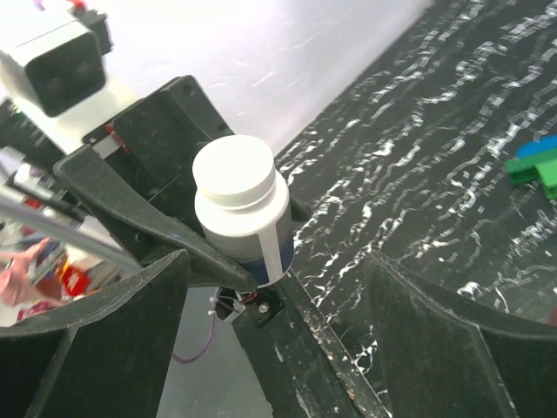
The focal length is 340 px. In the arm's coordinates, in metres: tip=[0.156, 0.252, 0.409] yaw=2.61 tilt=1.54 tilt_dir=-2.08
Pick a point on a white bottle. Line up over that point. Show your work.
White bottle: at (242, 196)
Spot straight below the gripper: (459, 400)
Error right in the picture: about -0.005 m
Error up in the picture: about 0.024 m
Picture right, in the arm's axes = (cos(yaw), sin(yaw)) = (cos(2.61), sin(2.61)) = (-0.862, 0.507)
Picture up, in the arm's axes = (-sin(yaw), cos(yaw)) = (-0.507, -0.862)
Move = error right * picture right + error up * picture up = -0.005 * (-0.862, 0.507) + 0.024 * (-0.507, -0.862) = (-0.008, -0.023) m
Goal = tip + move = (0.156, 0.252) + (-0.008, -0.023) = (0.148, 0.229) m
Distance to move = sqrt((-0.008)^2 + (-0.023)^2) = 0.024 m
Lined up already (within 0.02 m)? 0.024 >= 0.02, so no
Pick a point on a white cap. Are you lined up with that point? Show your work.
White cap: at (232, 169)
Spot straight below the gripper: (459, 400)
Error right in the picture: about -0.007 m
Error up in the picture: about 0.037 m
Picture right, in the arm's axes = (cos(yaw), sin(yaw)) = (cos(2.61), sin(2.61)) = (-0.862, 0.507)
Picture up, in the arm's axes = (-sin(yaw), cos(yaw)) = (-0.507, -0.862)
Move = error right * picture right + error up * picture up = -0.007 * (-0.862, 0.507) + 0.037 * (-0.507, -0.862) = (-0.013, -0.035) m
Goal = tip + move = (0.156, 0.252) + (-0.013, -0.035) = (0.143, 0.217) m
Distance to move = sqrt((-0.013)^2 + (-0.035)^2) = 0.037 m
Lined up (within 0.02 m)? 0.037 >= 0.02, so no
